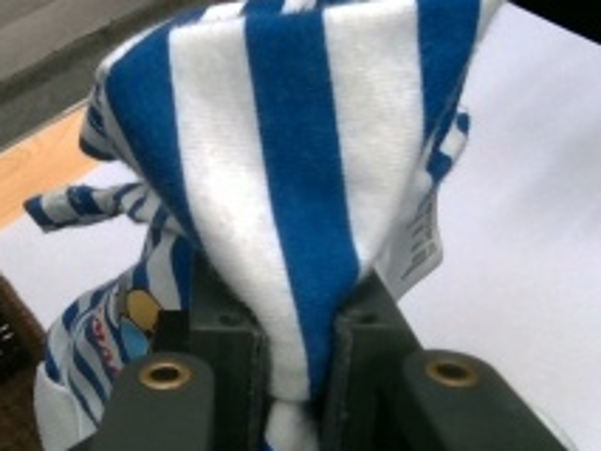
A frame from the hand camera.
The estimated depth of the spot at (x=272, y=376) from the camera is 8.8 cm.
The estimated depth of the spot at (x=444, y=421) from the camera is 6.7 cm.
The estimated depth of the striped cloth at pixel (x=314, y=142) from the camera is 8.2 cm.
The estimated depth of the spot at (x=170, y=94) from the camera is 8.0 cm.
The estimated depth of the spot at (x=142, y=60) from the camera is 7.9 cm.
The estimated depth of the spot at (x=599, y=209) from the camera is 54.4 cm.
Between the spot at (x=105, y=21) and the spot at (x=545, y=294), the nearer to the camera turns out to be the spot at (x=545, y=294).
